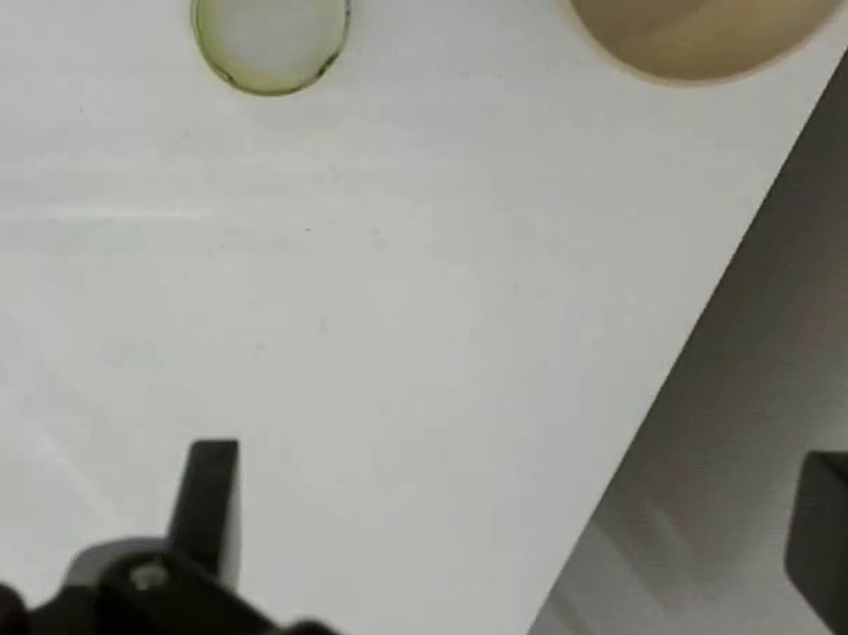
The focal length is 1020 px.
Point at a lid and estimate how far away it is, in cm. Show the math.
Position in the image: (269, 14)
Edge pixels: (190, 12), (350, 12)
Size in pixels = 350 - 190 = 160 px
Actual size ≈ 6.8 cm
Distance from the camera = focal length × actual size / size in pixels = 1020 × 6.8 / 160 = 43.4 cm
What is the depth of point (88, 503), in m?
0.532
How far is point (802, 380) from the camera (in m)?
0.727
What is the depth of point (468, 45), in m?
0.458
